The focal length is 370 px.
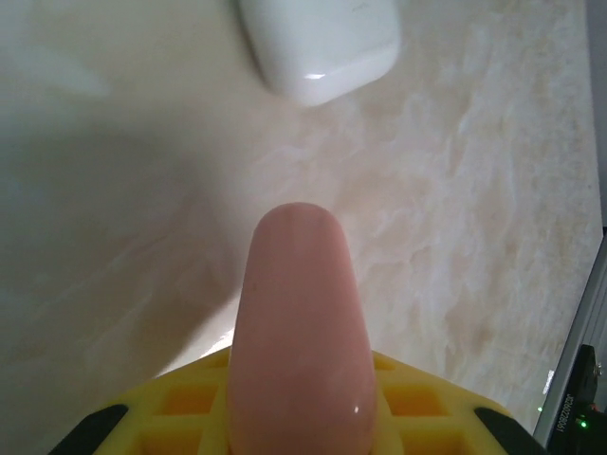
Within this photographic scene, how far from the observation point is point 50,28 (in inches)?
3.08

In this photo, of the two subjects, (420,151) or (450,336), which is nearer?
(420,151)

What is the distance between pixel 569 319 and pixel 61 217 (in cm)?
44.9

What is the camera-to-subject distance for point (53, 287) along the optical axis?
8.1 cm

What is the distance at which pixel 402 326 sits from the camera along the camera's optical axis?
0.564ft

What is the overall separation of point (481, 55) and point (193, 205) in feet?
0.659

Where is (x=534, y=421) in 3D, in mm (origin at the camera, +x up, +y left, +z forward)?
(-161, -200, 311)

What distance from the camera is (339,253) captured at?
0.073 meters

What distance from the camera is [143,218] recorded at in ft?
0.305

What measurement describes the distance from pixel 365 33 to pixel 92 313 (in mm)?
110

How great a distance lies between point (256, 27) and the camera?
0.102 m

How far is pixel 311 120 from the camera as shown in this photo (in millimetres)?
129

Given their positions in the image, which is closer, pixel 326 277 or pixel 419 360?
pixel 326 277

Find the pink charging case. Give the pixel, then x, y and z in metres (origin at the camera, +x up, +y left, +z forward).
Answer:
(299,332), at (-0.016, 0.000, 0.058)

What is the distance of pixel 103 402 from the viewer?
0.089m

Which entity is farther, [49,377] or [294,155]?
[294,155]

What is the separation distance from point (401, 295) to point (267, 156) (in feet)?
0.308

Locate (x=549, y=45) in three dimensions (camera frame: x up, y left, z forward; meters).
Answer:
(0.149, -0.202, 0.296)
